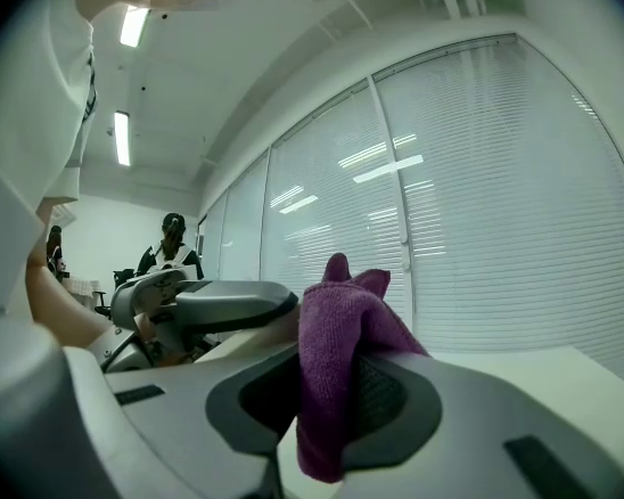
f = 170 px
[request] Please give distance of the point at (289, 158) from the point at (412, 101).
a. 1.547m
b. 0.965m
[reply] b
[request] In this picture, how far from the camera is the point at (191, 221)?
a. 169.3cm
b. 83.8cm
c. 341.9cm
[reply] c
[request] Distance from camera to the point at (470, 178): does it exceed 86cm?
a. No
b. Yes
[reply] a
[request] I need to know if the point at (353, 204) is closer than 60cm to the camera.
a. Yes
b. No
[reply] b
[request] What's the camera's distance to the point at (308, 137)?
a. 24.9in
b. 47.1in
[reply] b
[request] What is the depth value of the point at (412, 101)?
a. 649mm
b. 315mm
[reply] a
